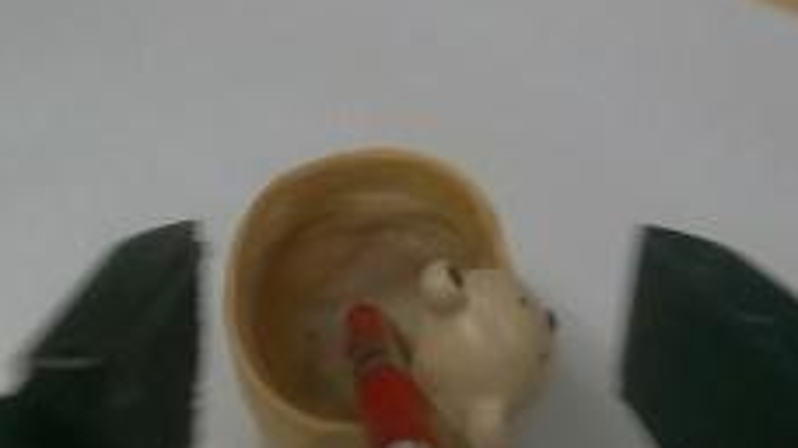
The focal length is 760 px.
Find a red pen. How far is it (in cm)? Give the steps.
Pixel: (404, 446)
Edges: (361, 424), (426, 410)
Apparent size = sqrt((426 - 361)^2 + (424 - 410)^2) = 66 px
True size: about 1.1 cm
Depth = focal length * true size / apparent size = 760 * 1.1 / 66 = 12.7 cm
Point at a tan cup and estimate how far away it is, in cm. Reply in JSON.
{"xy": [362, 215], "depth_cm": 20.8}
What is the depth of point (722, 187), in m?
0.278
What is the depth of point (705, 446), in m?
0.078
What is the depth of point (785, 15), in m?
0.328
